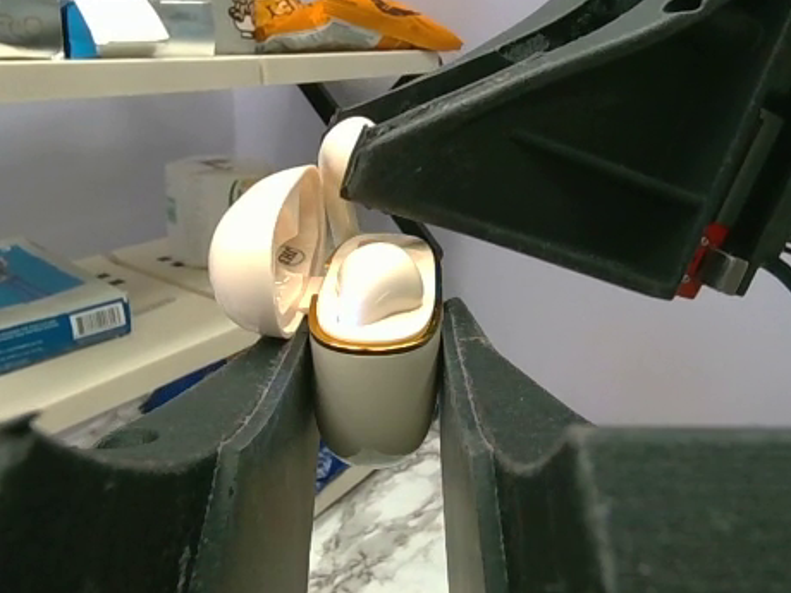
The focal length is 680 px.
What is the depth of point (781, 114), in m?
0.158
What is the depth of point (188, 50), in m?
0.462
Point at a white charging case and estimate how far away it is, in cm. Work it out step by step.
Position in the image: (365, 291)
Endpoints: (261, 179), (431, 422)
Apparent size = √((431 - 261)² + (422 - 179)²) = 297 px
True size ≈ 5.2 cm
Depth = focal length × true size / apparent size = 680 × 5.2 / 297 = 11.9 cm
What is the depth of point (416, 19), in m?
0.627
